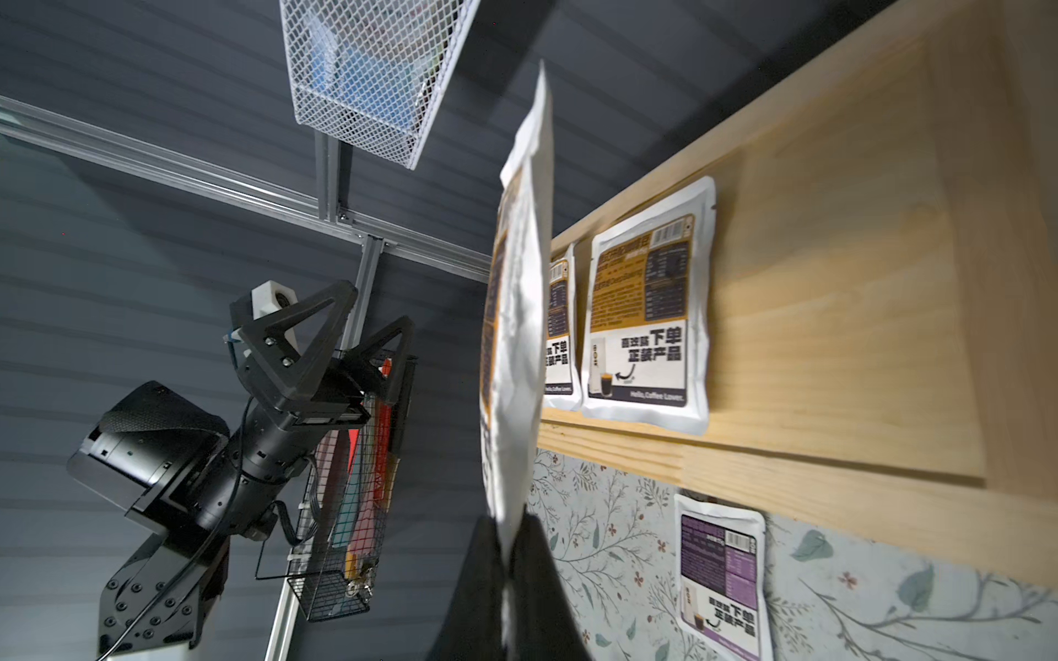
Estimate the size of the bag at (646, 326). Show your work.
Real size ≈ 12.0 cm
Edges: (643, 421), (651, 206)
Size in pixels = √((651 − 643)² + (421 − 206)²) = 215 px
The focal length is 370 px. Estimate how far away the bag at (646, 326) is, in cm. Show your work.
Depth = focal length × real size ÷ size in pixels = 370 × 12.0 ÷ 215 = 20.7 cm
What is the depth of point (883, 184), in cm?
12.9
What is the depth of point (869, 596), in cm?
26.6
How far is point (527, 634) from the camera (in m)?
0.060
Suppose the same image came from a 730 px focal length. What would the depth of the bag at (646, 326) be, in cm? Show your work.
Depth = focal length × real size ÷ size in pixels = 730 × 12.0 ÷ 215 = 40.7 cm
